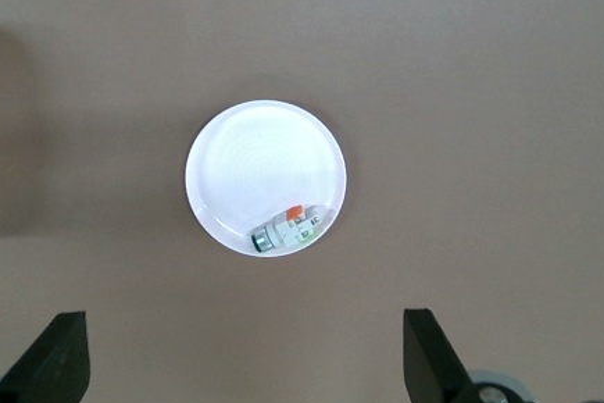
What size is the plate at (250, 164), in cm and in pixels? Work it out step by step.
Physical size ≈ 18.6 cm
Edges: (185, 179), (346, 179)
Apparent size = 346 - 185 = 161 px
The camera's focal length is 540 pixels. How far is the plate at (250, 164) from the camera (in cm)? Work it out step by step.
Distance from the camera = focal length × physical size / apparent size = 540 × 18.6 / 161 = 62.4 cm
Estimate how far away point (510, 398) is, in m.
0.10
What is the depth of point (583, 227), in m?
0.63
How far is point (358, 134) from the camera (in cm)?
62.4
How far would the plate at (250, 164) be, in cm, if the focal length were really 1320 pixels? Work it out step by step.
Distance from the camera = focal length × physical size / apparent size = 1320 × 18.6 / 161 = 152.5 cm
